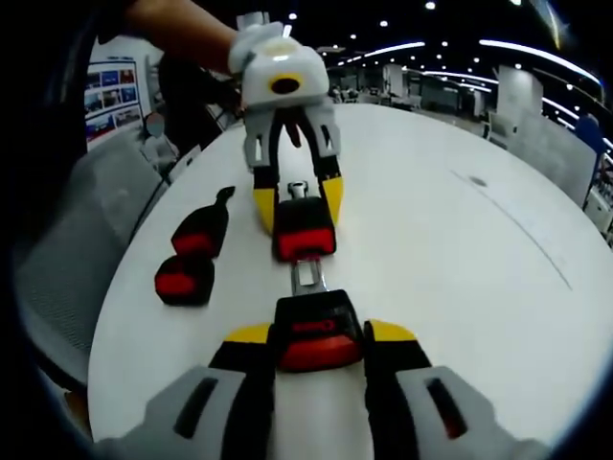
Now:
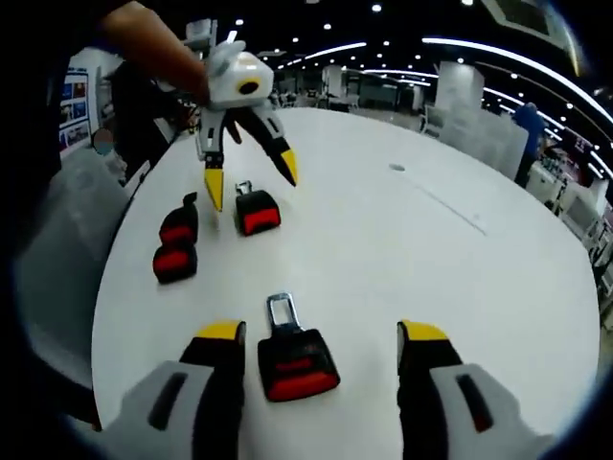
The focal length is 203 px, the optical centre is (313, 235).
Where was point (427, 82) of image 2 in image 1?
[488, 88]
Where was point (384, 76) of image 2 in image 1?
[445, 78]
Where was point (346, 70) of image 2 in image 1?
[406, 70]
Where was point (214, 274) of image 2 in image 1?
[230, 309]
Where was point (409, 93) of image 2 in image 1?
[470, 98]
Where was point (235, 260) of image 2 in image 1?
[262, 294]
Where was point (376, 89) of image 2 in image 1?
[438, 92]
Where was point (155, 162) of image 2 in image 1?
[203, 149]
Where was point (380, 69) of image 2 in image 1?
[440, 71]
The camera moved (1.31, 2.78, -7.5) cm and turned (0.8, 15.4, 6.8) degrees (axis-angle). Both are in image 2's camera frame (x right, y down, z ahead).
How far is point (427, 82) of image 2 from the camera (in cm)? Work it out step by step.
In image 1: (488, 88)
Lens distortion: too large to triangulate
Depth by eye ~ 358.0 cm
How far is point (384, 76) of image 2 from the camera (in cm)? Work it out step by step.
In image 1: (445, 78)
Lens distortion: too large to triangulate
Depth by eye ~ 420.4 cm
